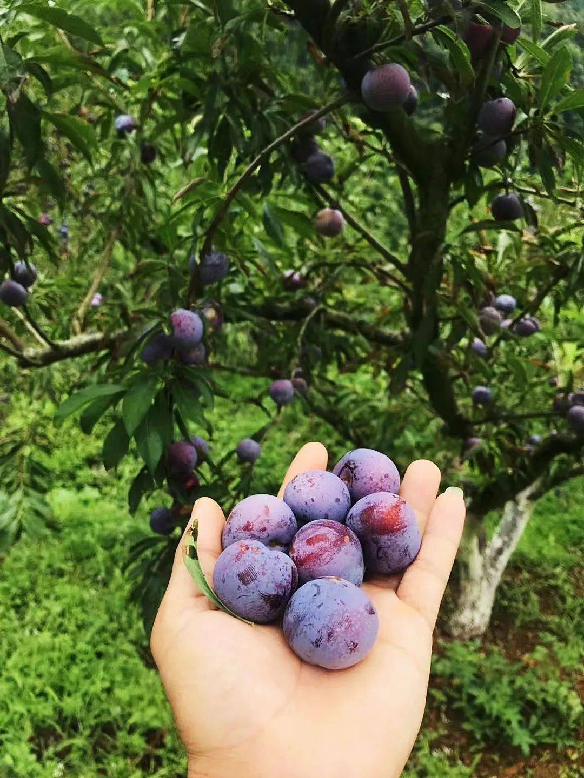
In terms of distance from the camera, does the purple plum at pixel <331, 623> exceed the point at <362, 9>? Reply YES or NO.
NO

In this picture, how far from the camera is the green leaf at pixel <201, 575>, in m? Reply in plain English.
The range from the camera to the green leaf at pixel <201, 575> is 0.365 m.

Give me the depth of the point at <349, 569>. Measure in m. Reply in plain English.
The estimated depth of the point at <349, 569> from the camera is 0.391 m.

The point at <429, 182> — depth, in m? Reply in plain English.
The camera's distance to the point at <429, 182> comes out to 0.508 m.

